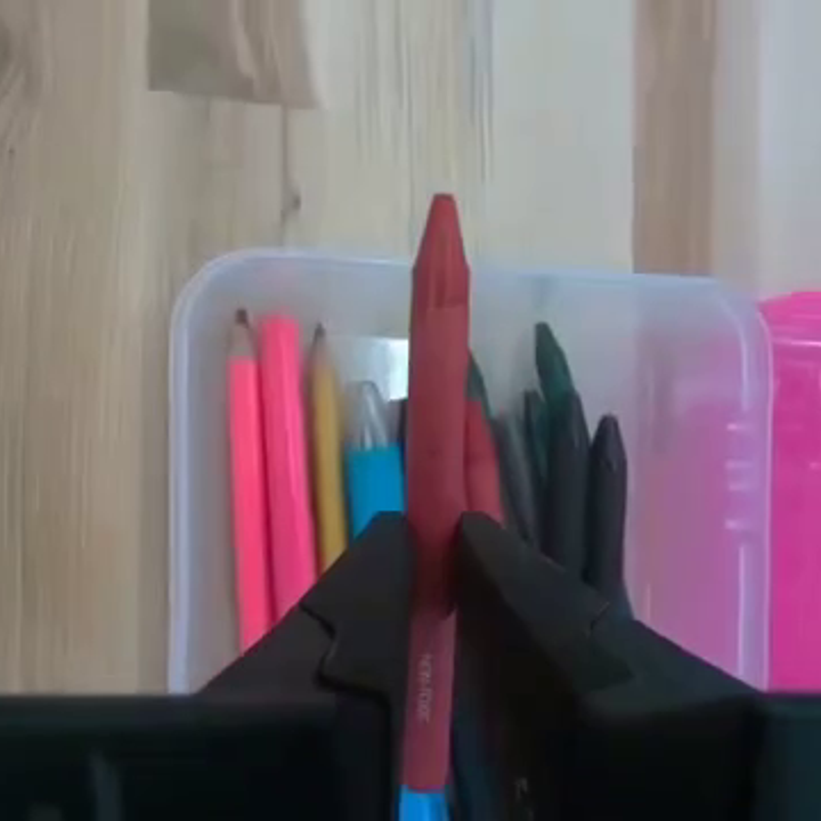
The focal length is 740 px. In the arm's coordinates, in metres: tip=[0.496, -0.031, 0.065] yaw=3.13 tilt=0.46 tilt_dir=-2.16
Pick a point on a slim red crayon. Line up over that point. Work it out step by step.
Slim red crayon: at (439, 345)
Where the gripper would land: (329, 499)
Error right in the picture ≈ -0.003 m
Error up in the picture ≈ 0.027 m
Picture right, in the arm's axes = (cos(yaw), sin(yaw)) = (cos(3.13), sin(3.13)) = (-1.000, 0.012)
Picture up, in the arm's axes = (-sin(yaw), cos(yaw)) = (-0.012, -1.000)
Move = error right × picture right + error up × picture up = -0.003 × (-1.000, 0.012) + 0.027 × (-0.012, -1.000) = (0.003, -0.027) m
Target = tip + move = (0.496, -0.031) + (0.003, -0.027) = (0.499, -0.058) m
Length of the move = √(0.003² + (-0.027)²) = 0.027 m
Lined up already (within 0.02 m)? 0.027 ≥ 0.02, so no
